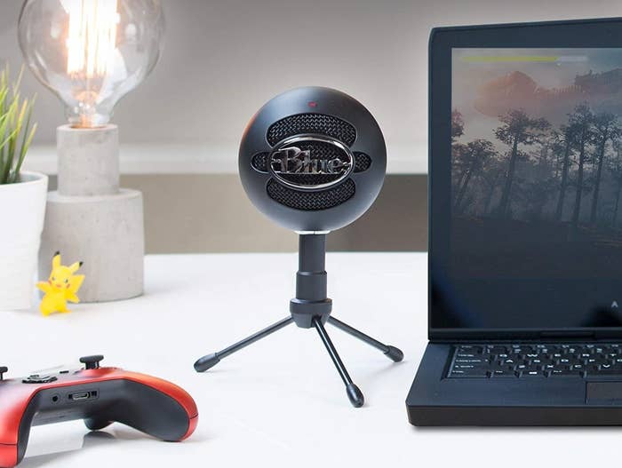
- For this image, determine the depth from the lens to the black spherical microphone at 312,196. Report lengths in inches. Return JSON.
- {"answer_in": 39.3}
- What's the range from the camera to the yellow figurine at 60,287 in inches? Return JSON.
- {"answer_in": 47.3}
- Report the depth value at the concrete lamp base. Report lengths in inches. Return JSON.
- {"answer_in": 48.8}
